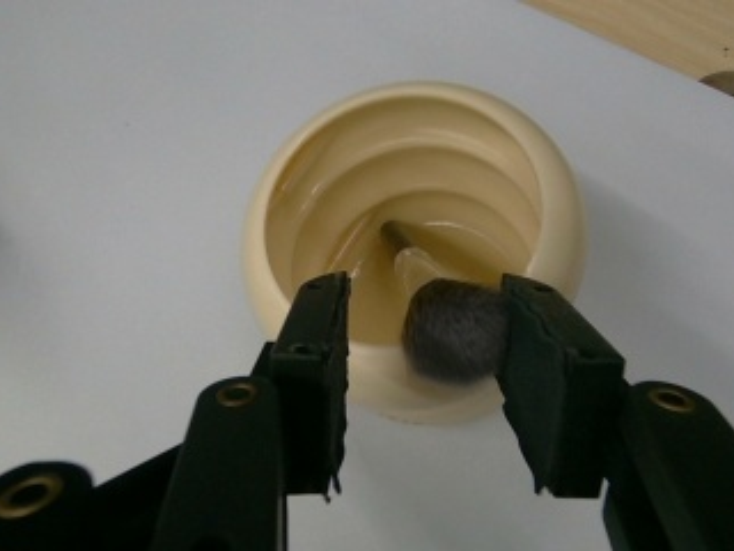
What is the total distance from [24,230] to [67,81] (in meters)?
0.113

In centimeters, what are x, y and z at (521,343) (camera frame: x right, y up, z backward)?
(2.6, -1.1, -8.4)

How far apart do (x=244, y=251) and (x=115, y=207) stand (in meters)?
0.186

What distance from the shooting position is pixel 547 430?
75 mm

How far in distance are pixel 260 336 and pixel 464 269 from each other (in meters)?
0.104

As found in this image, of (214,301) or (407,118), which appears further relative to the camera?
(214,301)

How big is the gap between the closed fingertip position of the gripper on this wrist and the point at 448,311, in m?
0.024

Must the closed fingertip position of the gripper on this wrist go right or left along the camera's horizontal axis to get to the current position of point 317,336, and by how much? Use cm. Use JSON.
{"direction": "left", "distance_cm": 1.8}

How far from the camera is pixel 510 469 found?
19.9 centimetres

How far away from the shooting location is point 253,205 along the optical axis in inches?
5.98

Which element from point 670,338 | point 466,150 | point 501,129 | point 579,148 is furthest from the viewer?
point 579,148

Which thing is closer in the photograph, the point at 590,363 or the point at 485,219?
the point at 590,363

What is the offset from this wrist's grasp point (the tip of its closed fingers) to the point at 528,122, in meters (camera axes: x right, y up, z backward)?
(0.036, 0.050, -0.030)

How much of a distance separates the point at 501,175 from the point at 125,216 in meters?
0.221

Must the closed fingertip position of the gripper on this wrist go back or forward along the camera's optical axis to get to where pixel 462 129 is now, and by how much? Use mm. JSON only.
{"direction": "forward", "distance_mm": 49}

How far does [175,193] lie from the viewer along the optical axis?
0.944 ft

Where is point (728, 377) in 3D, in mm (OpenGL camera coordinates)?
(142, -40, -192)

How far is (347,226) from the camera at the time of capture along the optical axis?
0.199 metres

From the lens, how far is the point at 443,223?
21.4cm

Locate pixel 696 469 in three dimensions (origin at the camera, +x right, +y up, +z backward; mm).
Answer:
(37, -22, -55)

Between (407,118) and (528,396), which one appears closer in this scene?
(528,396)

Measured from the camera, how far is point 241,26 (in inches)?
12.68

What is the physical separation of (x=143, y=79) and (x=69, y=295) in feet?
0.487

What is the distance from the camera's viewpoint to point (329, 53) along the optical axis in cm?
29.6

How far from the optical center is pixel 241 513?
0.051m

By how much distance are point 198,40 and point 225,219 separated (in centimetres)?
13.9

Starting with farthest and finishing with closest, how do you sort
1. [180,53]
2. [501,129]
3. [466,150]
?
[180,53] > [466,150] > [501,129]
